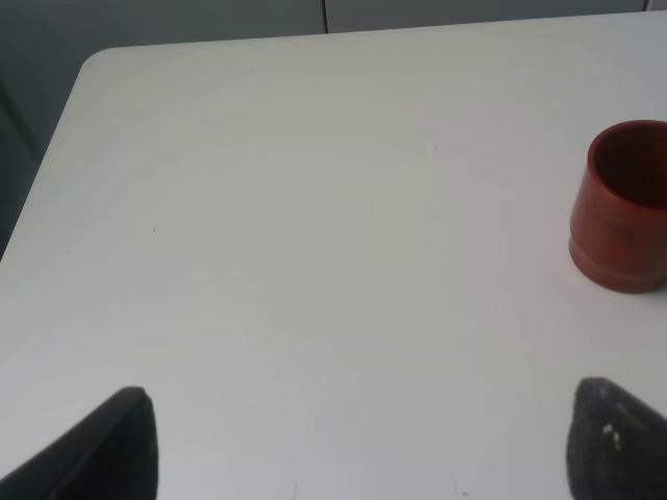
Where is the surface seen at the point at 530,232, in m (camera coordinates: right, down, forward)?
(0.148, -0.010, 0.474)

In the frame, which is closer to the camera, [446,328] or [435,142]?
[446,328]

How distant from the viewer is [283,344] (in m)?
0.428

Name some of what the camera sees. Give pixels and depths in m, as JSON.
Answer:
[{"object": "red cup", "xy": [624, 206], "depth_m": 0.375}]

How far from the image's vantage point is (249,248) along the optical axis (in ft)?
1.594

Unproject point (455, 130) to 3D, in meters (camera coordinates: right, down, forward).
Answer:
(0.107, -0.101, 0.552)

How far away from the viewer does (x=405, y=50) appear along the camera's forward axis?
634 millimetres

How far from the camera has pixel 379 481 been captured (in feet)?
1.199

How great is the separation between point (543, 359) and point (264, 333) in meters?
0.184

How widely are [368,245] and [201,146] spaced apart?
0.630 ft

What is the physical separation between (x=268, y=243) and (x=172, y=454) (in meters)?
0.170

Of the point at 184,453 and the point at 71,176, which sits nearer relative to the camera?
the point at 184,453

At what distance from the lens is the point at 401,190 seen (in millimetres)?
511

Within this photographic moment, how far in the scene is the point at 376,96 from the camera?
0.591 metres

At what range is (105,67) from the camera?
2.173 feet

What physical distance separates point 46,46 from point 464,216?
2.169ft

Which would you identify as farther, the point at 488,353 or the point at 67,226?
the point at 67,226

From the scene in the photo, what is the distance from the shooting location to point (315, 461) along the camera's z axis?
37.6 centimetres
